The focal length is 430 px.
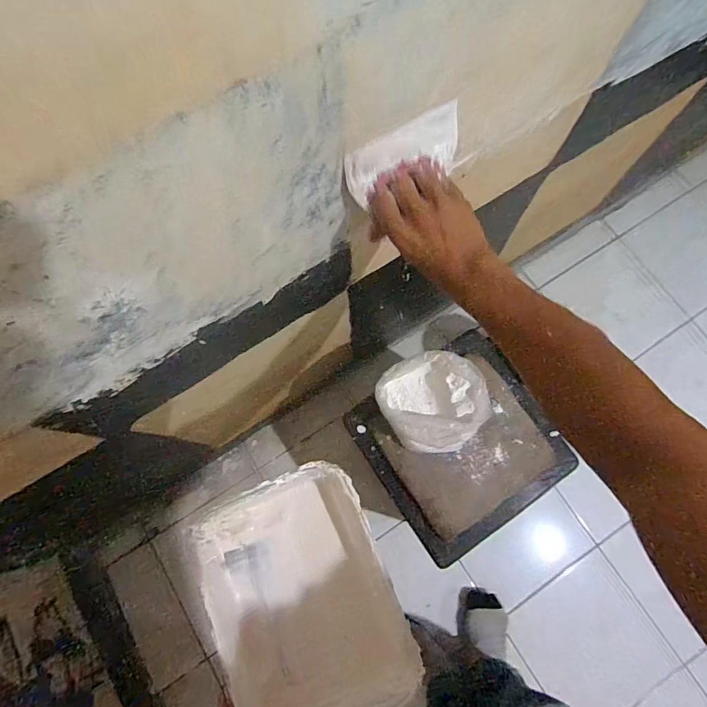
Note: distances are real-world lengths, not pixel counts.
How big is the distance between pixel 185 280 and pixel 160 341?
100 millimetres

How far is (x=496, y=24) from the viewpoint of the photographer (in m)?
0.36

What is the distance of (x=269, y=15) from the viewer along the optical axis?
0.24 meters

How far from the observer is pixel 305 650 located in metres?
0.32

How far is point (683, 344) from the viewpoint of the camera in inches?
47.62

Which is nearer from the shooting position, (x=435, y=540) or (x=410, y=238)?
(x=410, y=238)

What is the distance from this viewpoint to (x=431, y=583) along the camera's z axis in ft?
3.33

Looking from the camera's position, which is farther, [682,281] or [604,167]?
[682,281]

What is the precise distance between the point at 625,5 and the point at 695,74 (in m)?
0.40

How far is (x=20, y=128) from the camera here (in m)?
0.23

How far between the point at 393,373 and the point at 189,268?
1.221 ft

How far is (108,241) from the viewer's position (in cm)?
31.4

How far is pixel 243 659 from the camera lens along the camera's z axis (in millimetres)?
302

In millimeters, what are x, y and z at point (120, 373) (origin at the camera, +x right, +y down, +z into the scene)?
(-250, 21, 475)

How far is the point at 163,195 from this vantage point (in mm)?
306

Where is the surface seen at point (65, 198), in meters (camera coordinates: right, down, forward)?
(-0.172, -0.093, 0.268)

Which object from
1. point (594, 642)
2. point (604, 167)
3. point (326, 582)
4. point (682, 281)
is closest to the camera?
point (326, 582)

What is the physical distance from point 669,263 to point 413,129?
44.54 inches

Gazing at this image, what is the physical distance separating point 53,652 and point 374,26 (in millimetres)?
1025

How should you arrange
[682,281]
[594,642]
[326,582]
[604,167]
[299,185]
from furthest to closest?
[682,281]
[604,167]
[594,642]
[299,185]
[326,582]

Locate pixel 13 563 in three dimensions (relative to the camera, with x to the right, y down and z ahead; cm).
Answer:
(-56.3, 34.8, 74.0)

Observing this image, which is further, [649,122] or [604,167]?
[604,167]

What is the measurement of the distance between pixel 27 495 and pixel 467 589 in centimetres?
90.2
